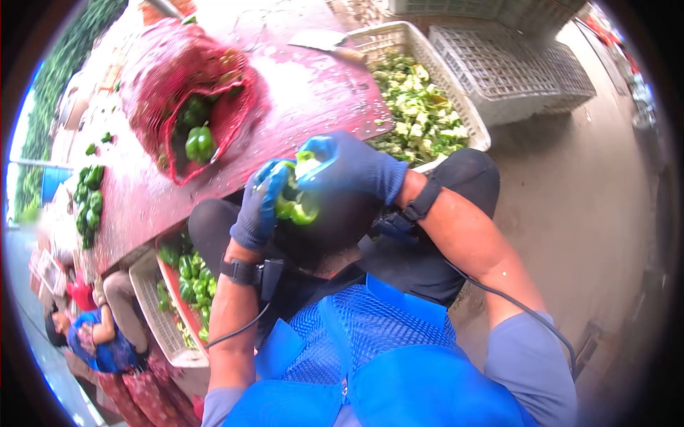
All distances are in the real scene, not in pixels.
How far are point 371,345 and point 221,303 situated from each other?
230 mm

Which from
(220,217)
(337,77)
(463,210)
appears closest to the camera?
(463,210)

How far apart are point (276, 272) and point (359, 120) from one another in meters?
0.342

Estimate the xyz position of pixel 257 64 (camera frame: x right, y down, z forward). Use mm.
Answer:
(-233, -440, 480)

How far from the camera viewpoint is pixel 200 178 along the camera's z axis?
19.31 inches

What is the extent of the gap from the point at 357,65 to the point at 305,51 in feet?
0.509

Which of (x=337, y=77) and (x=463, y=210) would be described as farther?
(x=337, y=77)

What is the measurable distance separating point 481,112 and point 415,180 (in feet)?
1.681

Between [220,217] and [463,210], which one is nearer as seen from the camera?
[463,210]

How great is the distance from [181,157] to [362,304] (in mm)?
597

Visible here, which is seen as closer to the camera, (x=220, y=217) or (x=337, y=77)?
(x=220, y=217)

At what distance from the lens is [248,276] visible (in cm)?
30.7

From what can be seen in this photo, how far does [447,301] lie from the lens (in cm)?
34.5

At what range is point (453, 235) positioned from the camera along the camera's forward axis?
0.261 m

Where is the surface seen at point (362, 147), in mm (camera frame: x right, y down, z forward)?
(31, -93, 278)

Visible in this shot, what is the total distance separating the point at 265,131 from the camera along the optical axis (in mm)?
468

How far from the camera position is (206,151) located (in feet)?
1.440

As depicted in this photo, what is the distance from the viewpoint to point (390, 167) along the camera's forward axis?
0.892ft

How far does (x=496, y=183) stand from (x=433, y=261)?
0.550 feet

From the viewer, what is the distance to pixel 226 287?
0.958 ft

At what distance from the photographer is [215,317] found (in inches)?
11.09

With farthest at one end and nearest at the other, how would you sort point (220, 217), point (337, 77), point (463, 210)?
1. point (337, 77)
2. point (220, 217)
3. point (463, 210)

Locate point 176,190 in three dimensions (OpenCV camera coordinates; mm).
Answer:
(-470, -80, 505)
